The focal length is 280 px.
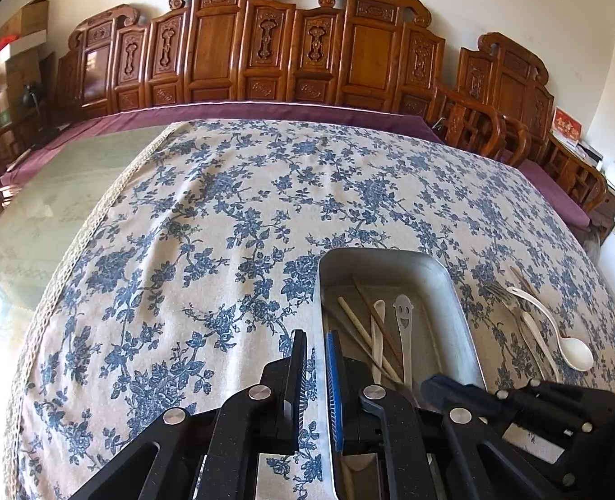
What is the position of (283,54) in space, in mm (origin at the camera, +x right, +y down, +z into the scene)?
(-114, -876, 1012)

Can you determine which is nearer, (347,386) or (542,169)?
(347,386)

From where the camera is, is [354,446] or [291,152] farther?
[291,152]

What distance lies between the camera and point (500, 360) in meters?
0.23

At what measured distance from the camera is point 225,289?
0.26 m

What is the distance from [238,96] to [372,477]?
135.1 cm

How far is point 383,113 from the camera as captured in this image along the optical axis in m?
1.11

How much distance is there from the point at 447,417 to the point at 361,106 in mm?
1311

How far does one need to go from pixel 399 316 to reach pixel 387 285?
0.113ft

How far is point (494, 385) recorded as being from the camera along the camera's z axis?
0.673 ft

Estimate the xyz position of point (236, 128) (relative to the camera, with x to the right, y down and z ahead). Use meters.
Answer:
(-0.157, -0.269, 0.557)

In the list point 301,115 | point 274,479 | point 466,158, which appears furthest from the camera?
point 301,115

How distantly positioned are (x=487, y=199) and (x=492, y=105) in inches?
42.94

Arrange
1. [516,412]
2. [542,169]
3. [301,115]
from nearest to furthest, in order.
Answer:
[516,412], [301,115], [542,169]

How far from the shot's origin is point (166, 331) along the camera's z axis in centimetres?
22.3

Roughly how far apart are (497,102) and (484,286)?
137.2 cm

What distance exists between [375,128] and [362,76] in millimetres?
353

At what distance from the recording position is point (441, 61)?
99.3 cm

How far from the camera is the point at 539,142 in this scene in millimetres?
1126

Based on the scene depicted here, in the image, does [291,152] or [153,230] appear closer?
[153,230]

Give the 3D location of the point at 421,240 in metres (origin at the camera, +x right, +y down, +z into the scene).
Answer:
(0.150, -0.014, 0.345)

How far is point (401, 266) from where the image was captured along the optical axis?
258mm

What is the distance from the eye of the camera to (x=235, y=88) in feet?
3.57
